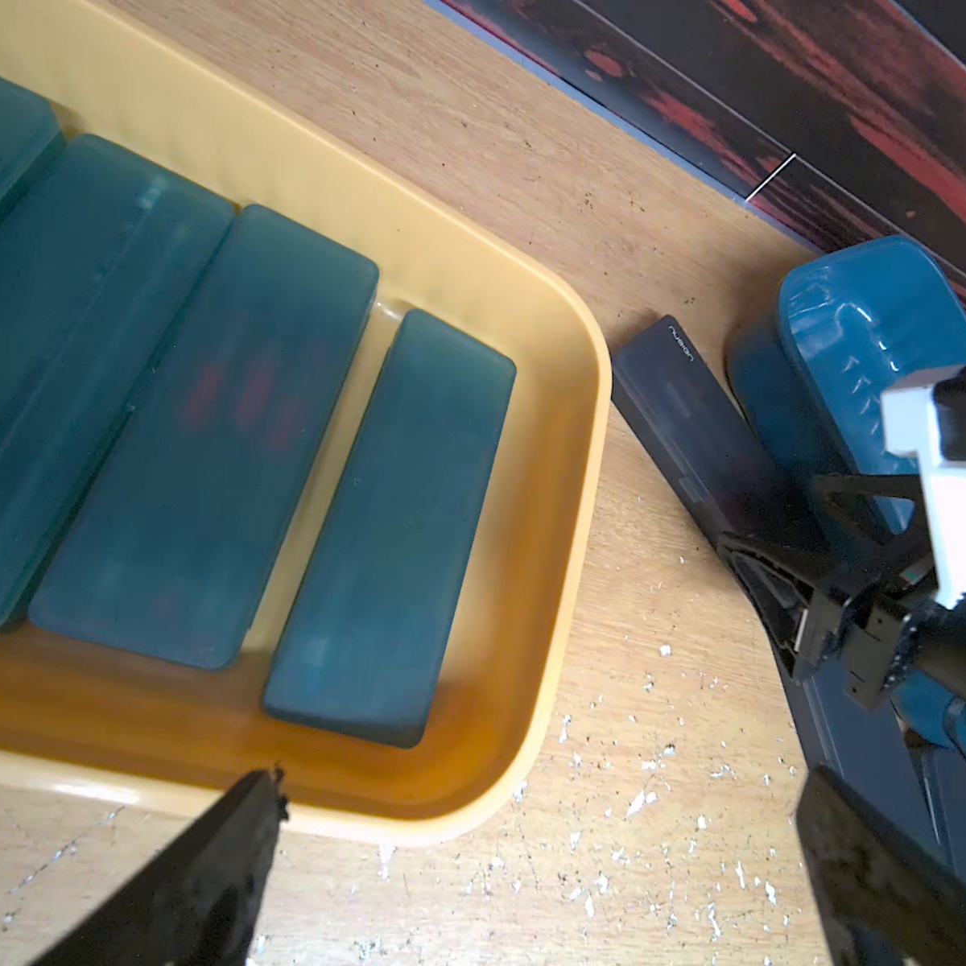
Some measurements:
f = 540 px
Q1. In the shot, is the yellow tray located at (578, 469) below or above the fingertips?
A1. Above.

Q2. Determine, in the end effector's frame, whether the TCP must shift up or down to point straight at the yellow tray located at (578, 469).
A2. Down.

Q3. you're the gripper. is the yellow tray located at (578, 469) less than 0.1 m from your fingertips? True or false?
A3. False.

